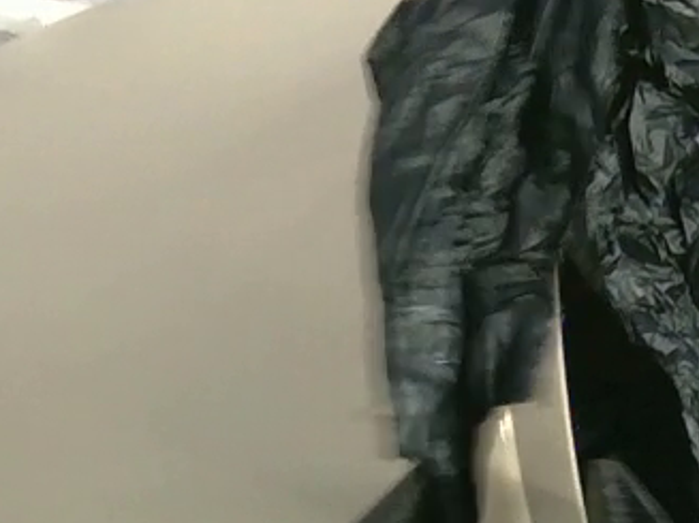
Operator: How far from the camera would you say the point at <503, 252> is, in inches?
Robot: 5.2in
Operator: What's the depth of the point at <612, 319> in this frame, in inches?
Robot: 6.1in
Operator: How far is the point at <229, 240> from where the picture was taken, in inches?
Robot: 8.1in
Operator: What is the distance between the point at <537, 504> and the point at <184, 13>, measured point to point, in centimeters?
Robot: 17.1cm
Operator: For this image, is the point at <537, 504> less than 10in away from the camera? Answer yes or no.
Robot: Yes
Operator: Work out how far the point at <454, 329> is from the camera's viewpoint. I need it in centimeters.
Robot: 13.1cm
